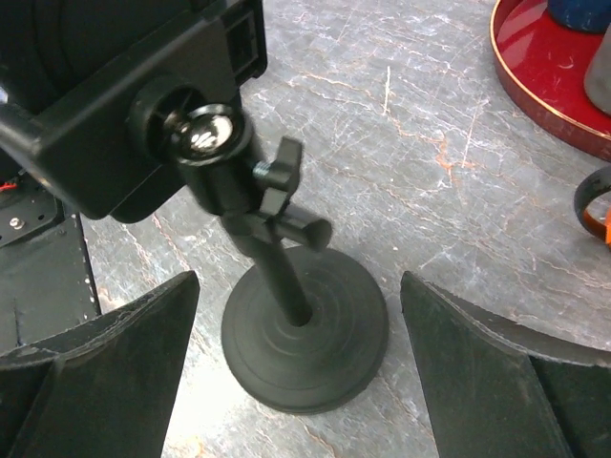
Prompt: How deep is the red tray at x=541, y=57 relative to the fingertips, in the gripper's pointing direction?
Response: 260 mm.

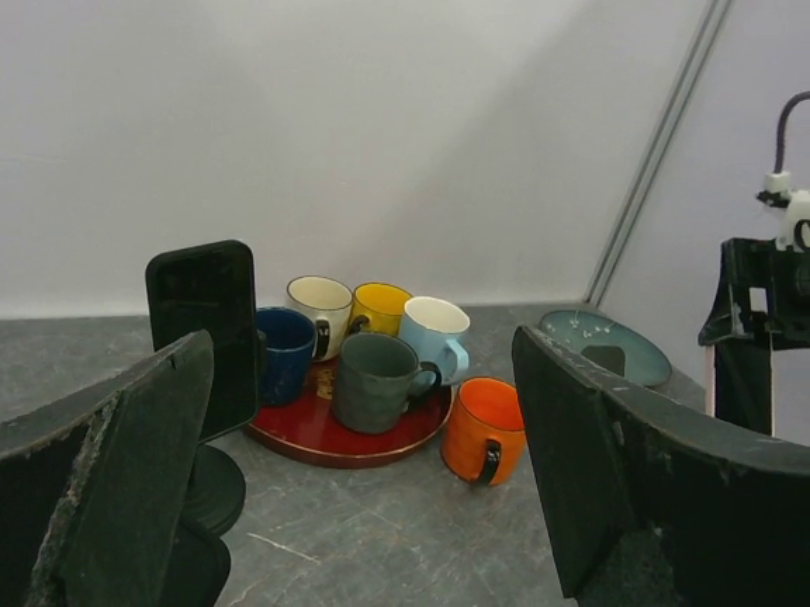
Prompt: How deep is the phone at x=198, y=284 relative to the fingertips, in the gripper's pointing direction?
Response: 150 mm.

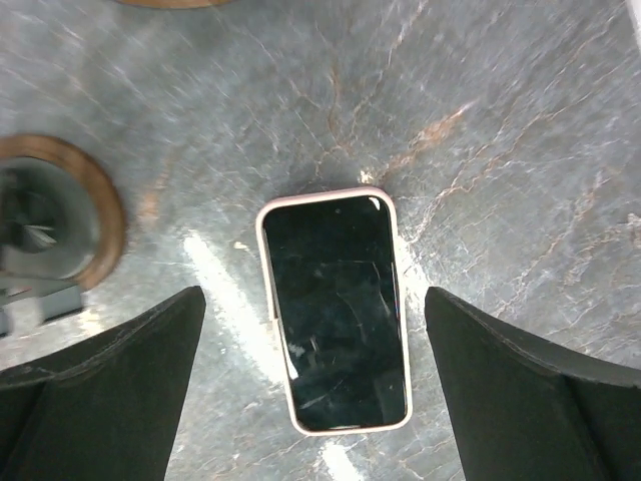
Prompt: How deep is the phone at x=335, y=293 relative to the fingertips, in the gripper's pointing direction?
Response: 40 mm.

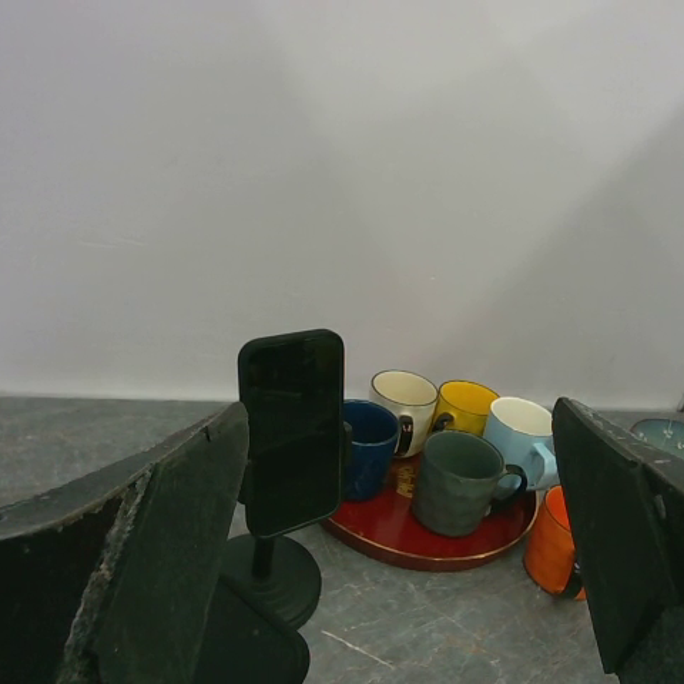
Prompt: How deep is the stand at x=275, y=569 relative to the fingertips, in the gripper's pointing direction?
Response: 85 mm.

